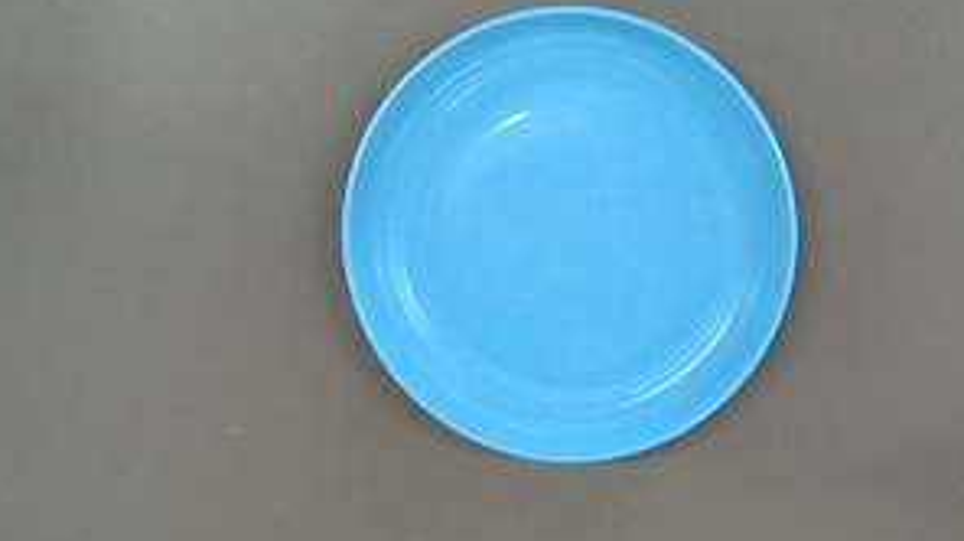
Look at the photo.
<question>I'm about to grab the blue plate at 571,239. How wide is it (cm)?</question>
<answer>about 20.1 centimetres</answer>
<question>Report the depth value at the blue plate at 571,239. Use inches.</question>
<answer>about 22.3 inches</answer>
